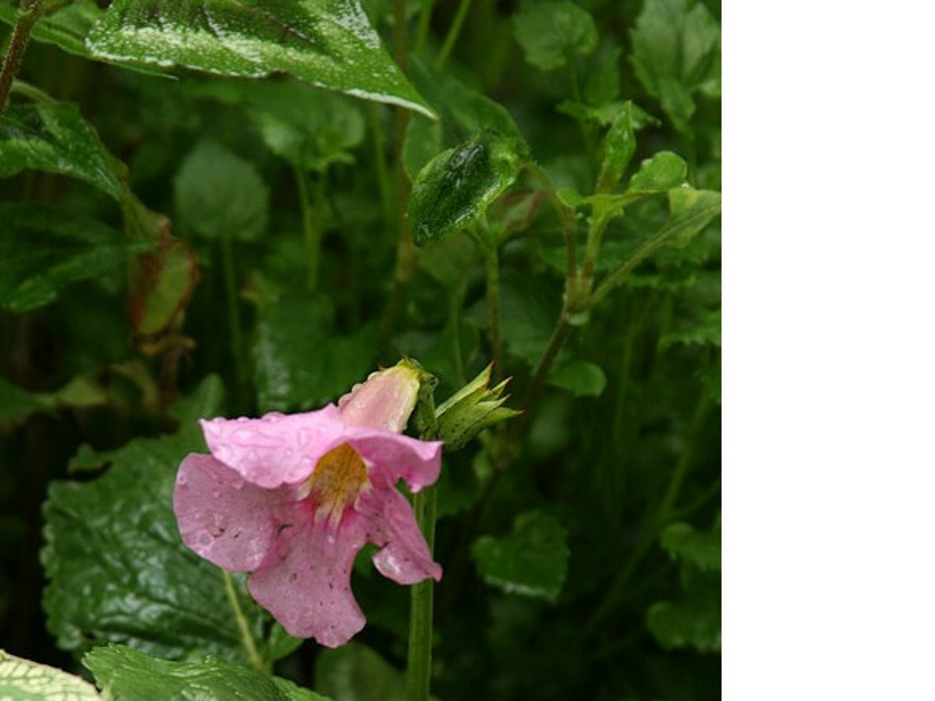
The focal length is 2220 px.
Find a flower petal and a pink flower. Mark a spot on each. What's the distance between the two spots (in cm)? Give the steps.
Flower petal: at (276, 443), depth ≈ 55.8 cm
Pink flower: at (311, 504), depth ≈ 58.6 cm
Offset in the image plane ≈ 1.6 cm
Depth offset = 58.6 - 55.8 = 2.8 cm
Total distance = sqrt(offset in the image plane^2 + depth offset^2) = sqrt(1.6^2 + 2.8^2) = 3.2 cm
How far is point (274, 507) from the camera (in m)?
0.587
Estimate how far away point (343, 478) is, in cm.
58.1
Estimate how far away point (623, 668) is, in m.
0.865
